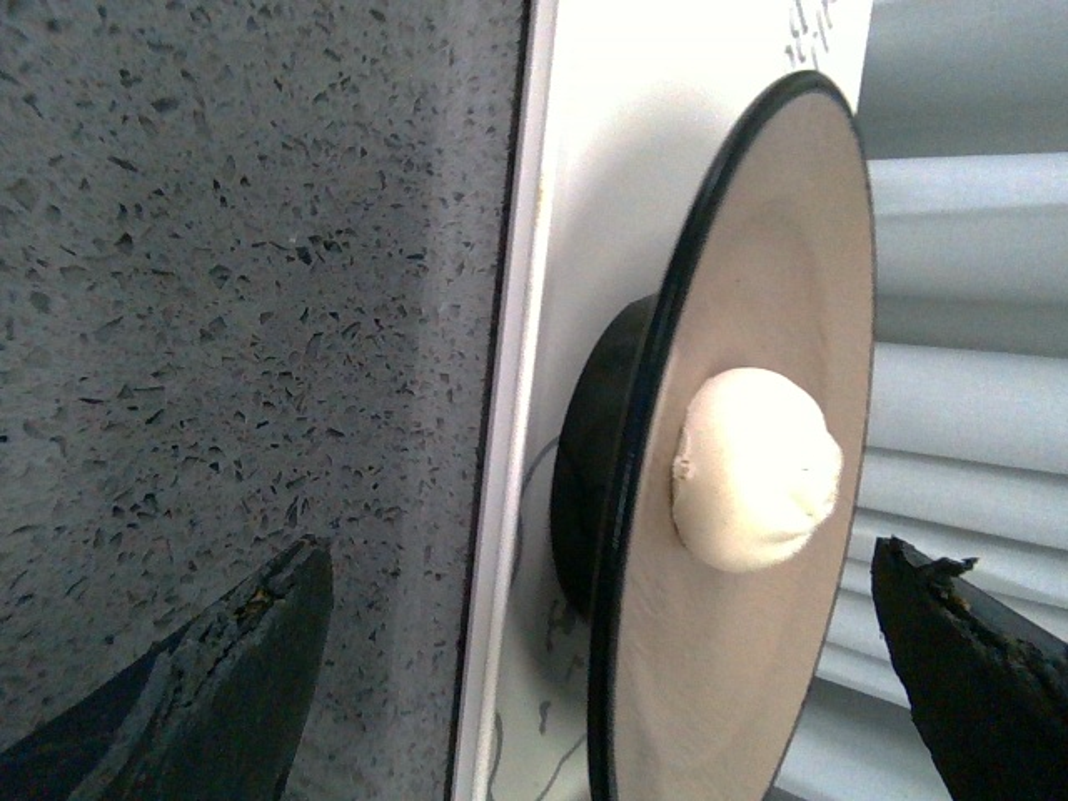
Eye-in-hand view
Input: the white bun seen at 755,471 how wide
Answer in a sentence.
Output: I'd estimate 4.3 centimetres.
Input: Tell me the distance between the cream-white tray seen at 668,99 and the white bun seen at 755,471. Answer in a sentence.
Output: I'd say 11.9 centimetres.
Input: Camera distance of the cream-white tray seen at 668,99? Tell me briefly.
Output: Somewhere near 20.4 centimetres.
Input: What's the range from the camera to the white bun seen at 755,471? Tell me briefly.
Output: Close to 16.5 centimetres.
